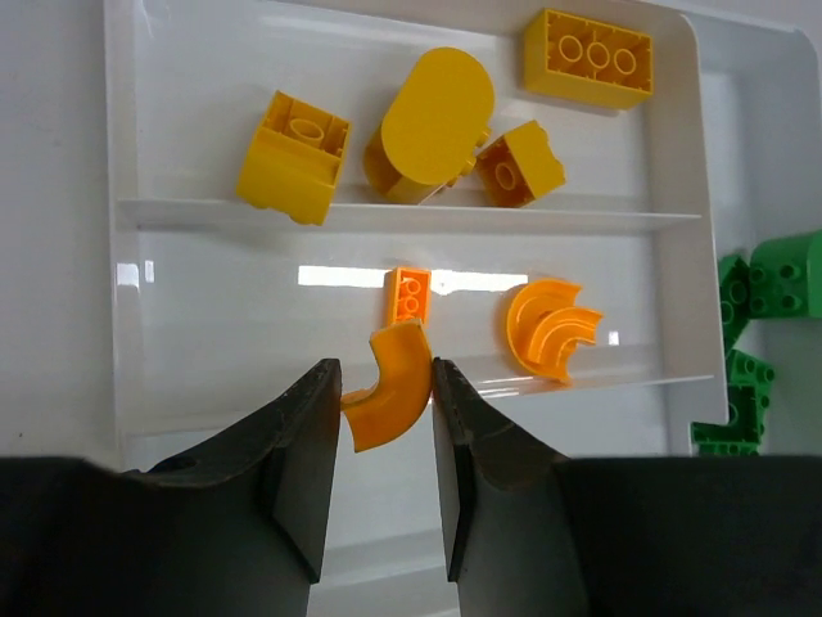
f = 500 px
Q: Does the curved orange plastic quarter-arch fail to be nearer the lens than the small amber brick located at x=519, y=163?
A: no
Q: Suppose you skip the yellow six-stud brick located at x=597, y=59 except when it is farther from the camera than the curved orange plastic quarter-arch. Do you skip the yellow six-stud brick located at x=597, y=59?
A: no
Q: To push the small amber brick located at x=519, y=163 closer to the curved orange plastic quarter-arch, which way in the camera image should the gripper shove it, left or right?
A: left
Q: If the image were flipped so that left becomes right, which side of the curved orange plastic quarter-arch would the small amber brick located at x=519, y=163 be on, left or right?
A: left
